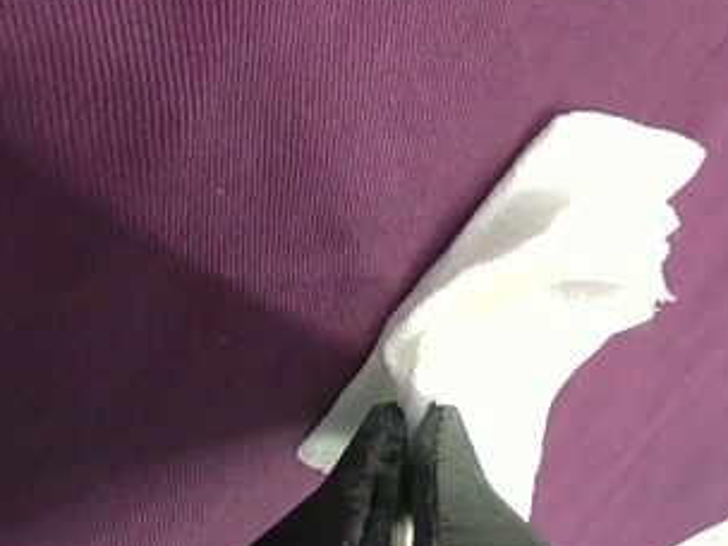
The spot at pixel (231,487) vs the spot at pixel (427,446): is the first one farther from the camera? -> yes
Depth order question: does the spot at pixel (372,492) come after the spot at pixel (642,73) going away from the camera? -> no
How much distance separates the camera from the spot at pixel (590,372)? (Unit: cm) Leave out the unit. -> 20.9
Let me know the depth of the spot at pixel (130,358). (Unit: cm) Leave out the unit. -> 11.1
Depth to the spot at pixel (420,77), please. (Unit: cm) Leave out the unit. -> 10.7
